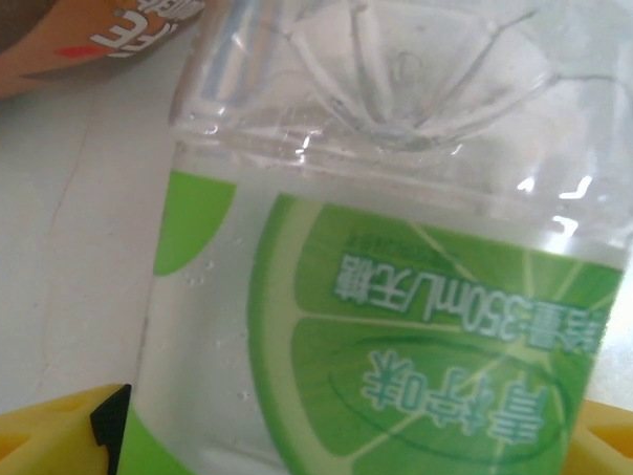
Query: To put a marker next to the lime-green label near (409, 347) on the side farthest from the brown-labelled bottle near (64, 43), should it go on the right or left of the lime-green label near (409, 347) in the photo?
Result: Right.
Query: By the rule that equal-sized things look smaller with distance, which of two equal-sized objects at these positions would seem largest, the lime-green label near (409, 347) or the brown-labelled bottle near (64, 43)?
Result: The lime-green label.
